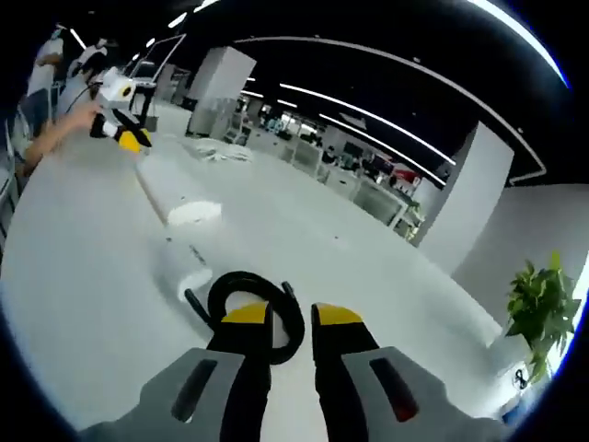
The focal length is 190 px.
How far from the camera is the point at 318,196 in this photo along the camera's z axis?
0.730 metres

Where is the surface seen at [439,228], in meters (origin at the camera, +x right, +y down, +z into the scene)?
(1.921, 0.111, 2.032)

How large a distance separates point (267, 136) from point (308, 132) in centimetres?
234.4

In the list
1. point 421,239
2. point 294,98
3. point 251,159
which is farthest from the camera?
point 294,98

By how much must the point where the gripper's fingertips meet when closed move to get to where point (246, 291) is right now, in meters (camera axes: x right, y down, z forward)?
(-0.062, 0.022, 0.070)

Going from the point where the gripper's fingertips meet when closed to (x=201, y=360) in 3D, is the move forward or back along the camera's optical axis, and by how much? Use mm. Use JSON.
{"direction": "back", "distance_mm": 75}

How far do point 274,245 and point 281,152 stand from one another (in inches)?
101.23

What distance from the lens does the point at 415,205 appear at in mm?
4538

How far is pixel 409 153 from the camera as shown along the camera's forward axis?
407.0 centimetres

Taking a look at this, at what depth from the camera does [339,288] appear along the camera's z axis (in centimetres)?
28.6

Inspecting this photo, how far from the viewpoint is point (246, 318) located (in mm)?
86

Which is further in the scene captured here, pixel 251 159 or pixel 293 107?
pixel 293 107

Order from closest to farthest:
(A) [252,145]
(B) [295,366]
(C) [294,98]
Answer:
1. (B) [295,366]
2. (A) [252,145]
3. (C) [294,98]

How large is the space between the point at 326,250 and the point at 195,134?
14.614 feet

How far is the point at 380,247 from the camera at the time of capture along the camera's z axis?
55.1 centimetres

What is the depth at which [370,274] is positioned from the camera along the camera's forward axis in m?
0.369

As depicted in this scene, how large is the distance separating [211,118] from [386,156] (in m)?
4.430

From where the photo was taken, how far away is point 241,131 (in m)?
3.053

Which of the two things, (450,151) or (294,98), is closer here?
(450,151)

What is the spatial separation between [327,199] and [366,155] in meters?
4.542

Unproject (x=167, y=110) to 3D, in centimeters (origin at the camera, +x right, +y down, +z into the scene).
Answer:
(-132.6, -117.1, 150.6)

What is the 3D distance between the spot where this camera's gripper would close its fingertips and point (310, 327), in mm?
97

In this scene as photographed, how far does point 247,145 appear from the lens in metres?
2.978

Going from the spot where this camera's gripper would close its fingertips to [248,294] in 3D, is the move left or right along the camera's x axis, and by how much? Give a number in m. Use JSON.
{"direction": "left", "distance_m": 0.060}

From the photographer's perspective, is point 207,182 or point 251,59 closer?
point 207,182

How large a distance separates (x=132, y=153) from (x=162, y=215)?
0.284m

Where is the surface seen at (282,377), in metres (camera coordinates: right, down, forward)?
(-0.010, 0.138, 0.131)
